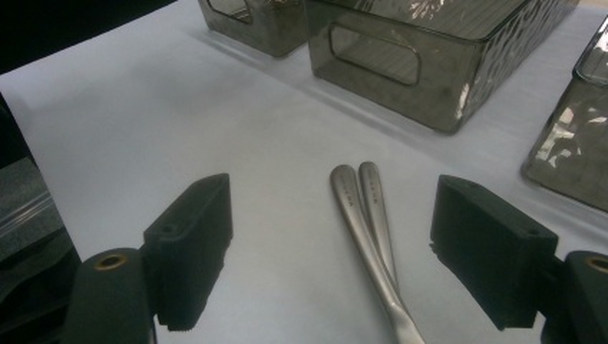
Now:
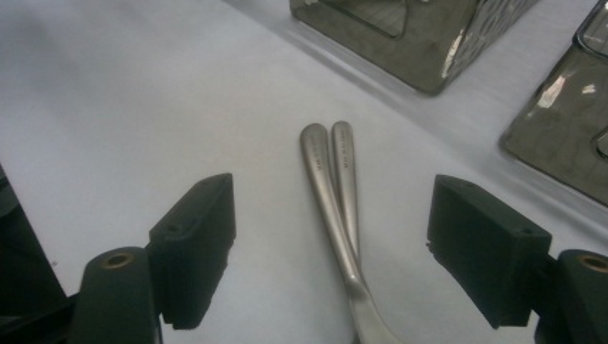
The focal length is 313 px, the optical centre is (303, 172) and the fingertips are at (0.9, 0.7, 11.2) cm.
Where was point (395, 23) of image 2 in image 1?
[409, 73]
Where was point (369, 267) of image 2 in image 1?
[408, 296]
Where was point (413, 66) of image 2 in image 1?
[429, 110]
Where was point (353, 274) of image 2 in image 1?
[394, 301]
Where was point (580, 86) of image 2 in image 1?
[588, 116]
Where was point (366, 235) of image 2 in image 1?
[400, 265]
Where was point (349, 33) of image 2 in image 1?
[367, 86]
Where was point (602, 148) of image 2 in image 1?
out of view
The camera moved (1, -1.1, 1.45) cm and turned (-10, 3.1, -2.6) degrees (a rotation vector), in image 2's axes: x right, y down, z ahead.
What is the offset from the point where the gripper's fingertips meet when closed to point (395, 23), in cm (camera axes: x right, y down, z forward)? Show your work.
In image 1: (409, 73)
Lens distortion: small
Corrected for the turn = (409, 73) rotated by (10, -3.1, 2.6) degrees = (403, 16)
Parallax in x = 403 - 395 = 8 px, too small to triangulate
Estimated depth ~ 19.5 cm
Right of the camera = (x - centre x) * depth / focal length = (395 - 303) * 19.5 / 313 = 5.7 cm
Down from the camera = (y - centre y) * depth / focal length = (23 - 172) * 19.5 / 313 = -9.3 cm
From the fingertips = (right, down, depth) - fingertips = (5.7, -9.3, 19.5) - (0.9, 0.7, 11.2) = (4.8, -10.0, 8.3) cm
Between the fingers? no
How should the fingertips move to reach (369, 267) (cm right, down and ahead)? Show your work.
In image 1: (408, 296)
Lens distortion: small
Corrected for the turn = (408, 296) rotated by (10, -3.1, 2.6) degrees = (380, 239)
Parallax in y = 239 - 267 = -28 px
Pixels from centre = 239 - 172 = 67 px
Depth = (focal length * move down - pixels from centre * move ahead) / parallax = (313 * (-1.1) - 67 * 1.45) / (-28) = (-344.3 - 97.15) / (-28) = -441.45 / (-28) = 15.8 cm
Right of the camera = (x - centre x) * depth / focal length = (369 - 303) * 15.8 / 313 = 3.3 cm
Down from the camera = (y - centre y) * depth / focal length = (267 - 172) * 15.8 / 313 = 4.8 cm
From the fingertips = (right, down, depth) - fingertips = (3.3, 4.8, 15.8) - (0.9, 0.7, 11.2) = (2.4, 4.1, 4.6) cm
Between the fingers? no
